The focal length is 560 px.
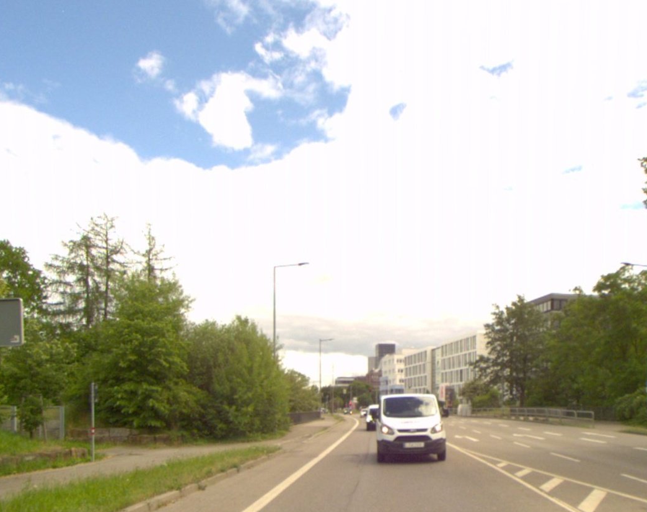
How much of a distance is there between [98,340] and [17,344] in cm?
2988

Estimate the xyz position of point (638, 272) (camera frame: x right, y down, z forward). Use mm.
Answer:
(22620, 1004, 39545)

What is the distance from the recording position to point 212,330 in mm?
33954

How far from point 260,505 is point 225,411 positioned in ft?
73.9

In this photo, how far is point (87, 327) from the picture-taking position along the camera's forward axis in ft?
126

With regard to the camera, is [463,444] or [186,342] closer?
[463,444]

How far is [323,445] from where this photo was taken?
79.0 feet

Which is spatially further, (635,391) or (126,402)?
(635,391)

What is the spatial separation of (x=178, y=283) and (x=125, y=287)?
3096 millimetres

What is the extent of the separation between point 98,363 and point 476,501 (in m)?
24.7

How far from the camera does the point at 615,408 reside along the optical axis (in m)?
35.0

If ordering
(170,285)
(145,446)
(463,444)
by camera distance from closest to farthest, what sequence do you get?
(463,444)
(145,446)
(170,285)

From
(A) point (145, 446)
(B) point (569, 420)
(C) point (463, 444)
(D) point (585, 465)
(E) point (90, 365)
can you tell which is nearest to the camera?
(D) point (585, 465)

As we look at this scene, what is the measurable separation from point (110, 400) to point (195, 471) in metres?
17.3

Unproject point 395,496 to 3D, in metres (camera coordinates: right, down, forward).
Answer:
(1.33, 4.43, 9.83)

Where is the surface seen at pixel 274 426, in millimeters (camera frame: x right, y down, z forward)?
(-2831, 9583, 31467)

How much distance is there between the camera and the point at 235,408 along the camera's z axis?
2915 cm

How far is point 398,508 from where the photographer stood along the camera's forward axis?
8437mm

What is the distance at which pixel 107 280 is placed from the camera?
138 feet

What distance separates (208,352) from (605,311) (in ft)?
93.2

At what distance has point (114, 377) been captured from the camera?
1128 inches

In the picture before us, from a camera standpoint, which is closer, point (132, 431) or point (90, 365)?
point (132, 431)

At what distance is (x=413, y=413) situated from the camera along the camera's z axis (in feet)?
56.9
